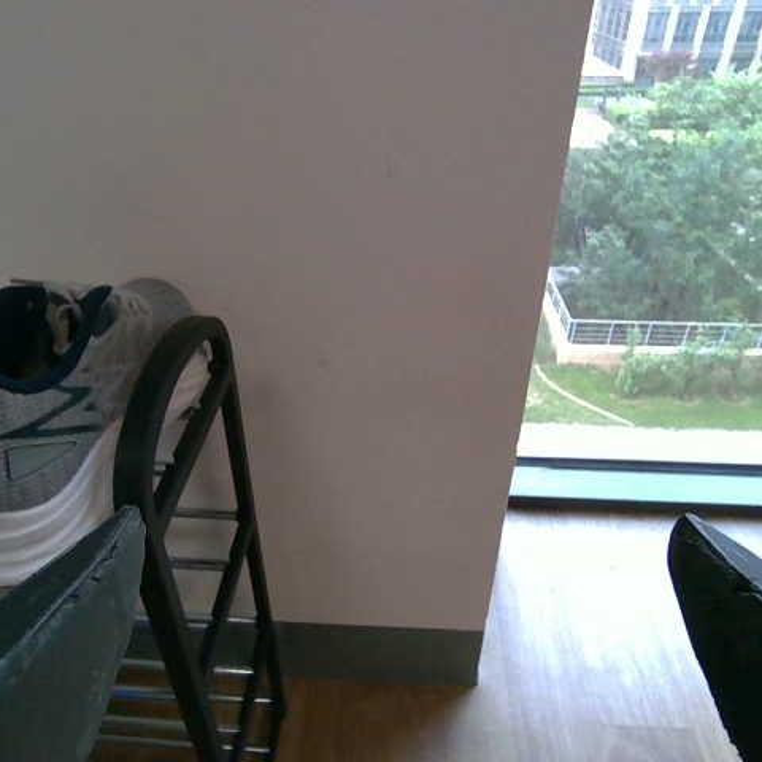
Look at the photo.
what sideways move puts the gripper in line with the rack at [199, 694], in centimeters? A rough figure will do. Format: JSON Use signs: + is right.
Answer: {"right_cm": -11}
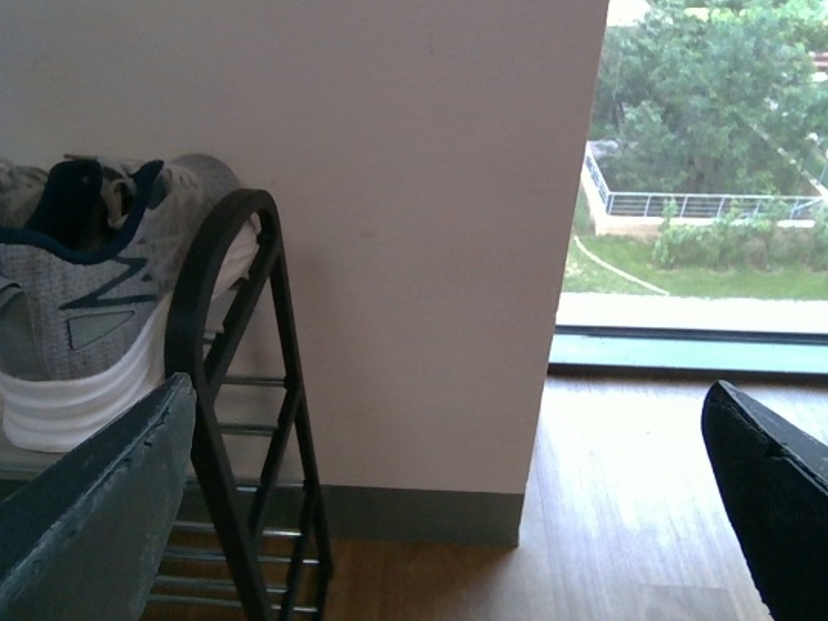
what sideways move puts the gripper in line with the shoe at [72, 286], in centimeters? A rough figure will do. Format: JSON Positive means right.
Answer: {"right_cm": -16}
